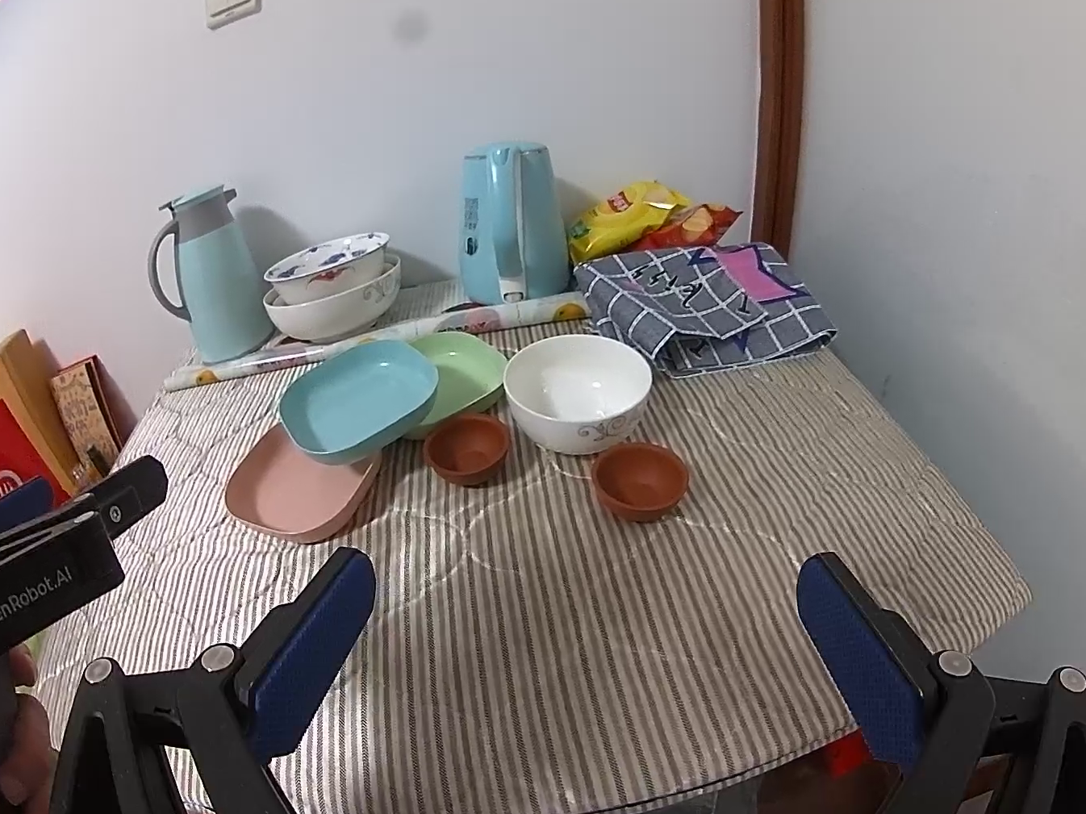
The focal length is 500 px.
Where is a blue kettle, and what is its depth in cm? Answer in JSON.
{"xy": [511, 227], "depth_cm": 50.8}
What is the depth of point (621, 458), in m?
0.38
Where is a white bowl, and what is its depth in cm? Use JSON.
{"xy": [574, 390], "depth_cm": 45.4}
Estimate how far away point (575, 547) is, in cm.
34.3
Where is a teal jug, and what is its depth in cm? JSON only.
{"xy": [220, 285], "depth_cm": 51.2}
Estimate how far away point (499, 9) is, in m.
0.51
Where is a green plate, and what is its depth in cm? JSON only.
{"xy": [471, 369], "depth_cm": 51.2}
